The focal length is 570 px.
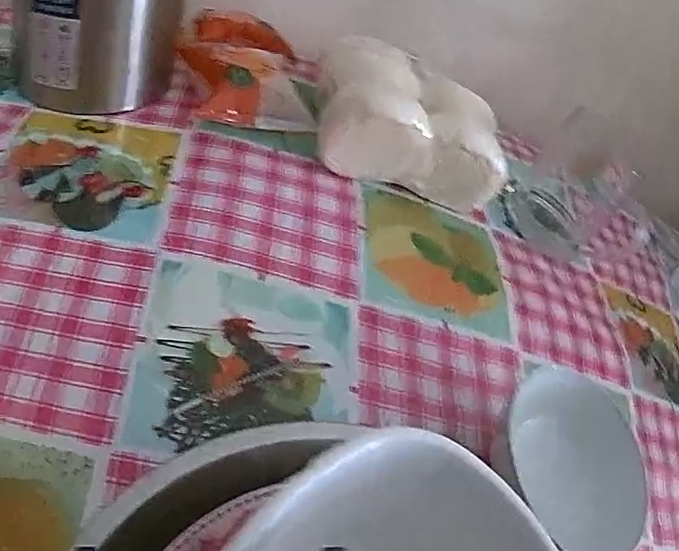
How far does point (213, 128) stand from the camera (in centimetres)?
41.5

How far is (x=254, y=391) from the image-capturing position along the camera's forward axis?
28.8 centimetres

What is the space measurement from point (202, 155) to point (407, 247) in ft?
0.51

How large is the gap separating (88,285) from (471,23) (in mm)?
473

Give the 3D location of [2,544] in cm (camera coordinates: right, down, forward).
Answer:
(-14.1, 11.0, 19.1)

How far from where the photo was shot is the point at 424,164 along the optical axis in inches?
16.62

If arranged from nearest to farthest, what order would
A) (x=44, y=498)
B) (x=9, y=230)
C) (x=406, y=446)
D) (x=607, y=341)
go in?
(x=406, y=446) → (x=44, y=498) → (x=9, y=230) → (x=607, y=341)

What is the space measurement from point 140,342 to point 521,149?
47.4 centimetres

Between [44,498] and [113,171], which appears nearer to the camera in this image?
[44,498]

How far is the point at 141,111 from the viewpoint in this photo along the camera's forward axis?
406 millimetres

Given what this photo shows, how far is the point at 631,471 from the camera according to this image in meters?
0.30

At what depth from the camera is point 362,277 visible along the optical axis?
1.212 ft

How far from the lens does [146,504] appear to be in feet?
0.58

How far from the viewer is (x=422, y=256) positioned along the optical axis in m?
0.40

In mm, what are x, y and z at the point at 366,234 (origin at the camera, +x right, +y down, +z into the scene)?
(19, -29, 395)

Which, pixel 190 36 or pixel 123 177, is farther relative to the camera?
pixel 190 36

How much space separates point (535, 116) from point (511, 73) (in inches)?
2.53

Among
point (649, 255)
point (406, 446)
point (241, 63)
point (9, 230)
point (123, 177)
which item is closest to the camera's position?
point (406, 446)

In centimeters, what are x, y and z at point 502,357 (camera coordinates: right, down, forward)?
(11.2, 5.1, 37.8)

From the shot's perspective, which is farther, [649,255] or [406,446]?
[649,255]

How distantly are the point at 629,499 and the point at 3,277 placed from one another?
38.0 centimetres

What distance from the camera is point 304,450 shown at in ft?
0.70

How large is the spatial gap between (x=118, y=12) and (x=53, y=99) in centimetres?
8.6
